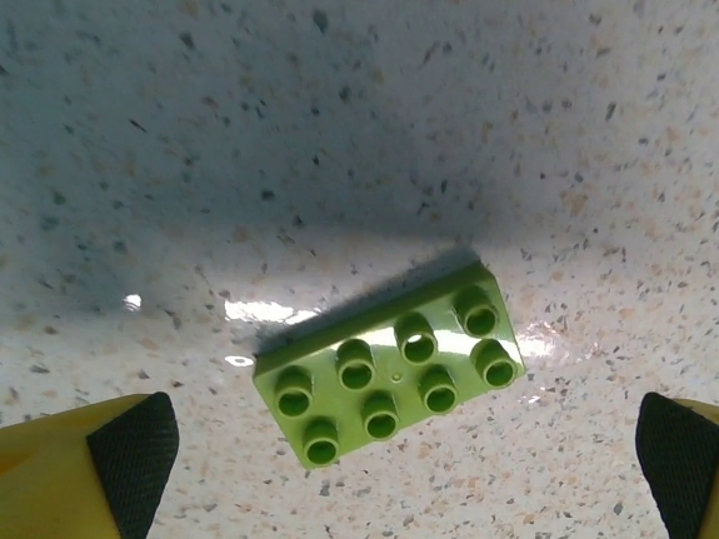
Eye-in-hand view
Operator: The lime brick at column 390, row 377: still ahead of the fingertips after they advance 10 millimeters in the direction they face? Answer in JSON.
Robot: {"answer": true}
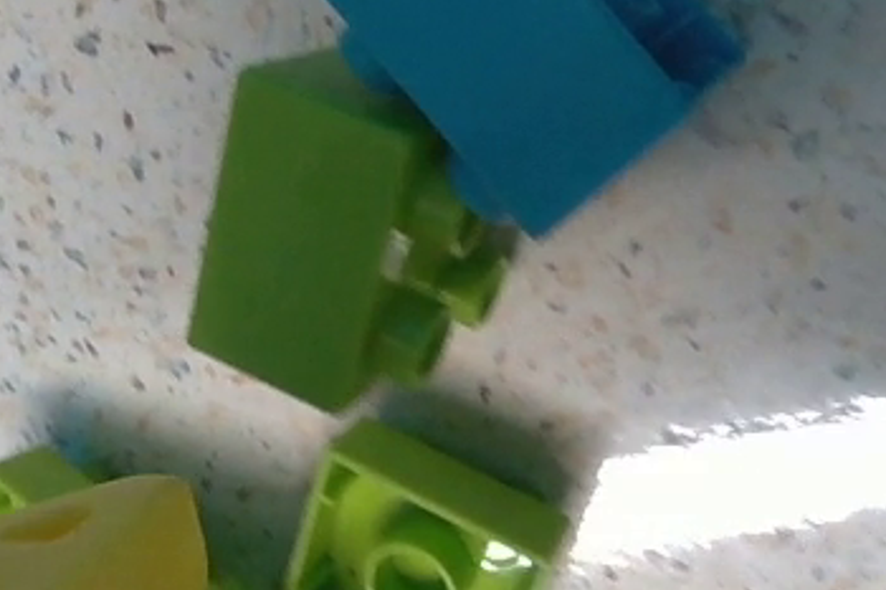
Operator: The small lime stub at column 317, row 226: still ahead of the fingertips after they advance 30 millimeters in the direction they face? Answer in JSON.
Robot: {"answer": false}
